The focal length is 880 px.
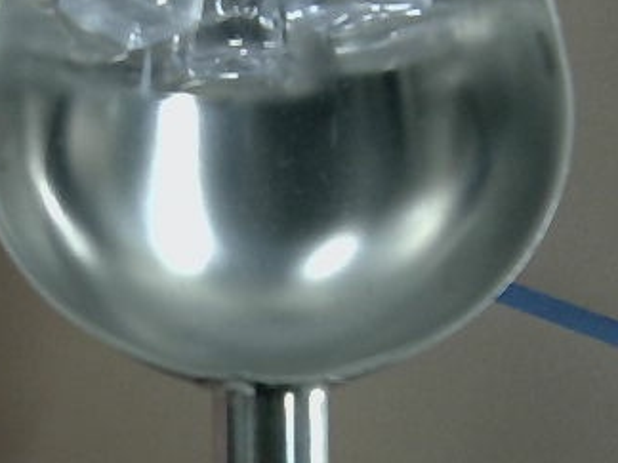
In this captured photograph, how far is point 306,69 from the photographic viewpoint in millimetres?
157

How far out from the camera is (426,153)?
15.8 centimetres

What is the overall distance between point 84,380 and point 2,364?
0.032 m

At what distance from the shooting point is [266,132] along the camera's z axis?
15.5cm

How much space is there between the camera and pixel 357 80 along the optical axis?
0.519 ft

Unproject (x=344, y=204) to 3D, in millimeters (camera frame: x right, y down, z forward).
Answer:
(6, -4, 155)

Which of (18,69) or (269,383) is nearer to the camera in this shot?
(269,383)

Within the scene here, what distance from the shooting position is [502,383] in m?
0.374

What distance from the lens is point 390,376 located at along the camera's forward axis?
0.363 meters

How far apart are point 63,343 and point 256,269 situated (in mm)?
205

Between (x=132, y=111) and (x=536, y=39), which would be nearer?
(x=132, y=111)

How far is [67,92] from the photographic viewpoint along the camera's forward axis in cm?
15.3

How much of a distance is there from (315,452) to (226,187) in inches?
2.13

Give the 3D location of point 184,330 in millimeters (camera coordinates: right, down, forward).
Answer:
(-20, 16, 141)

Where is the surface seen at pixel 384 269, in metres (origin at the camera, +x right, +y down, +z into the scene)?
(0.013, 0.007, 0.153)

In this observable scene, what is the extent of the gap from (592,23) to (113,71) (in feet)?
0.915

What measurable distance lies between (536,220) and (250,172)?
0.050 m

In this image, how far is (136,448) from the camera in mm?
337

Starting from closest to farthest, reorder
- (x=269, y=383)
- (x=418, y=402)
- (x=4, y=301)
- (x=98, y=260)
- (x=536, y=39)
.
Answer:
(x=269, y=383) < (x=98, y=260) < (x=536, y=39) < (x=4, y=301) < (x=418, y=402)

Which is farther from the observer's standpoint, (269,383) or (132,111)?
(132,111)

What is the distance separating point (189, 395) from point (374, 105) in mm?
212

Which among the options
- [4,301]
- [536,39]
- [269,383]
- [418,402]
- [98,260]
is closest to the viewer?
[269,383]

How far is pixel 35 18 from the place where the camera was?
155 millimetres
